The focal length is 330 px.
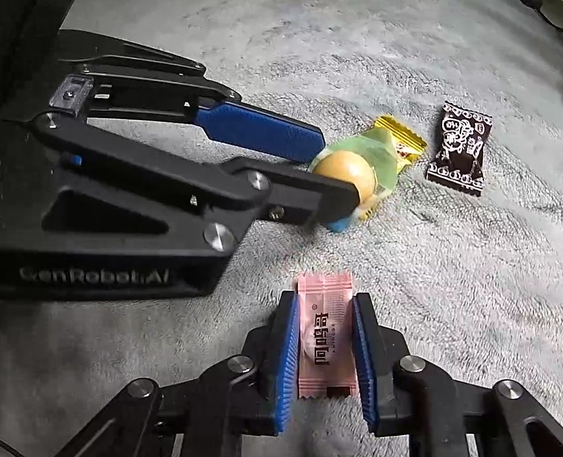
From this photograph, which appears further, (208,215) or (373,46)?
(373,46)

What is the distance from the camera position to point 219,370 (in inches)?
3.09

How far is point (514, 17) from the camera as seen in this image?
0.185 meters

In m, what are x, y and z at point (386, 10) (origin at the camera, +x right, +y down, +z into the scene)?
(0.076, -0.168, 0.200)

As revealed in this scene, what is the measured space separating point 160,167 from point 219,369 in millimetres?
53

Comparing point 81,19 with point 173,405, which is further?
point 81,19

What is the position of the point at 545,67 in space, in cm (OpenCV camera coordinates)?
(19.0, -11.9, 15.7)

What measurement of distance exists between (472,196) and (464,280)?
0.041 meters

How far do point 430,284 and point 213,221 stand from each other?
9.2 centimetres

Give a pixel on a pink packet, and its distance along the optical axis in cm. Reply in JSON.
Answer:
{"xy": [325, 335], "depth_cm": 11.8}

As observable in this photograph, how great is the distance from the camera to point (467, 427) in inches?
2.35

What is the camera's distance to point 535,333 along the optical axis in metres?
0.103

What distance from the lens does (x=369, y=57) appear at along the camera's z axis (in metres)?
0.179

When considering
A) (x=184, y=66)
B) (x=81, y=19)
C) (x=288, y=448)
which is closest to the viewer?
(x=288, y=448)

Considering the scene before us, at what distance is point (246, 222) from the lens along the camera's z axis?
0.083 m

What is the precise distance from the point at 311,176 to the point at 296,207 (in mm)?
12

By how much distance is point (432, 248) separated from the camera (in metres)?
0.128

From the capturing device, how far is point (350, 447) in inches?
4.02
